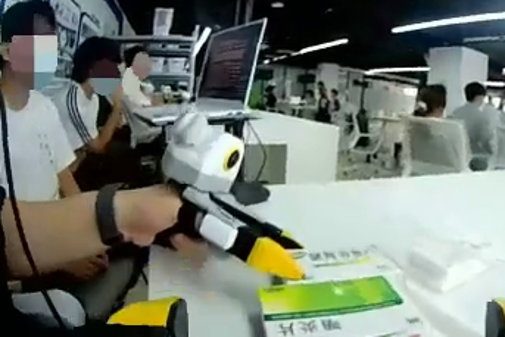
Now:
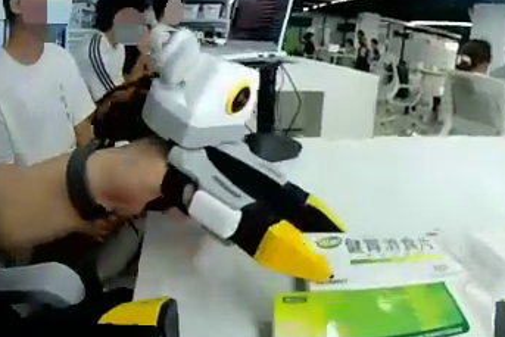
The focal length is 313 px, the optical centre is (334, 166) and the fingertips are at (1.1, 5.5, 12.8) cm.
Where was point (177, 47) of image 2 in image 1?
[190, 120]
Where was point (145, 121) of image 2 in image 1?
[162, 169]
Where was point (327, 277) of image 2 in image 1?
[300, 275]
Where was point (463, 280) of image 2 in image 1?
[399, 276]
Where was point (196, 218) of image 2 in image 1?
[204, 236]
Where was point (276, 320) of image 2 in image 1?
[262, 302]
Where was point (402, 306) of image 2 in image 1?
[352, 291]
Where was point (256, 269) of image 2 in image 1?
[244, 274]
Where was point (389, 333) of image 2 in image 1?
[344, 305]
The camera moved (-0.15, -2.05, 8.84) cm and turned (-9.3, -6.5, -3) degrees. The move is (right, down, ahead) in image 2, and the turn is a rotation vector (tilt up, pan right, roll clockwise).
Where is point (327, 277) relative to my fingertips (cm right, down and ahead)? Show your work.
In image 1: (300, 275)
Lens distortion: small
With the camera's turn undone = (300, 275) rotated by (9.3, 6.5, 3) degrees = (332, 219)
Disparity in y = 219 - 277 = -58 px
Pixels from centre = 219 - 166 = 53 px
Depth = (focal length · move down - pixels from centre · move ahead) / disparity = (313 · (-2.05) - 53 · 8.84) / (-58) = (-641.65 - 468.52) / (-58) = -1110.17 / (-58) = 19.1 cm
Right of the camera ≈ -0.5 cm
Down from the camera ≈ 7.1 cm
Offset = (right, down, depth) - fingertips = (-0.5, 7.1, 19.1) - (1.1, 5.5, 12.8) = (-1.6, 1.6, 6.3) cm
Between the fingers? no
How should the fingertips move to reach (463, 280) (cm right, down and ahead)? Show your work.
In image 1: (399, 276)
Lens distortion: too large to triangulate
Depth ≈ 19.9 cm
Right of the camera ≈ 9.1 cm
Down from the camera ≈ 8.1 cm
Offset = (right, down, depth) - fingertips = (9.1, 8.1, 19.9) - (1.1, 5.5, 12.8) = (8.0, 2.6, 7.1) cm
Between the fingers? no
